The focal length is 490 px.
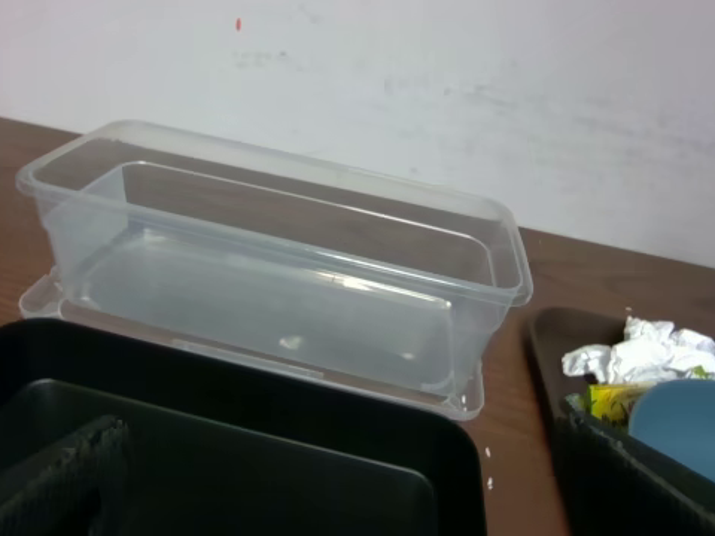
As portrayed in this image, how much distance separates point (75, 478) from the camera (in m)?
0.077

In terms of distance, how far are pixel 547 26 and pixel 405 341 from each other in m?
0.394

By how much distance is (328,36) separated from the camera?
528mm

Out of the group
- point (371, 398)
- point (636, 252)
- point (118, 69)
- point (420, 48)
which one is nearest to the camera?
point (371, 398)

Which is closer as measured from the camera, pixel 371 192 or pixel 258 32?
pixel 371 192

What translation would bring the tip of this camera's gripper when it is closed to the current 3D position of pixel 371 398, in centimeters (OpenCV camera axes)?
(1.2, 3.8, 17.4)

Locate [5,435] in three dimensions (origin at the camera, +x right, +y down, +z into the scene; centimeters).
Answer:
(-18.8, 9.0, 24.9)

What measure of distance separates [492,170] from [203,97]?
1.177 feet

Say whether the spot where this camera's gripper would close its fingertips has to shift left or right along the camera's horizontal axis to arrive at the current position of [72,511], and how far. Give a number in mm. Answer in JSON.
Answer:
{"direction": "left", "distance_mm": 43}

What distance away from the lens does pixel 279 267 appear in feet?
0.967

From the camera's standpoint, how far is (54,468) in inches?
2.80

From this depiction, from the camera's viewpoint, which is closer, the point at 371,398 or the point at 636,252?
the point at 371,398

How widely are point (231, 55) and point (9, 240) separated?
0.305 metres

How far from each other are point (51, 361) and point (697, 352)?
0.465m

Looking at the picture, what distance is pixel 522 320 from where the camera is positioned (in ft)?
1.448

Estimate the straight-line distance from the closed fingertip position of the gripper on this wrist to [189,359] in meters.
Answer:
0.197

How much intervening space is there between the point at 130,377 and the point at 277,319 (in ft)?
0.312

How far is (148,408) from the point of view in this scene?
282 mm

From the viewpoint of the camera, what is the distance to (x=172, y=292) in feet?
1.052

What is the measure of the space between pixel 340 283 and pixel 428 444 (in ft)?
0.344

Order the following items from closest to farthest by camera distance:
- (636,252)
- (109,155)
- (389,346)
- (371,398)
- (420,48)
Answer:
(371,398) < (389,346) < (109,155) < (420,48) < (636,252)

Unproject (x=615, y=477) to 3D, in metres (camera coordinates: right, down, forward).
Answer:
(0.039, 0.032, 0.074)

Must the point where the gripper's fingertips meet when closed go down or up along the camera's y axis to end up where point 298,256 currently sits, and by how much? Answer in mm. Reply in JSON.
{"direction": "up", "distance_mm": 40}

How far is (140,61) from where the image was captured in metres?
0.559

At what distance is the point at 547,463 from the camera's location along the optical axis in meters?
0.311

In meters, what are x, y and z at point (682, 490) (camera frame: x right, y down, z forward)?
(0.043, 0.030, 0.066)

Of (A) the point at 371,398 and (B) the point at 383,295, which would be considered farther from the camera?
(B) the point at 383,295
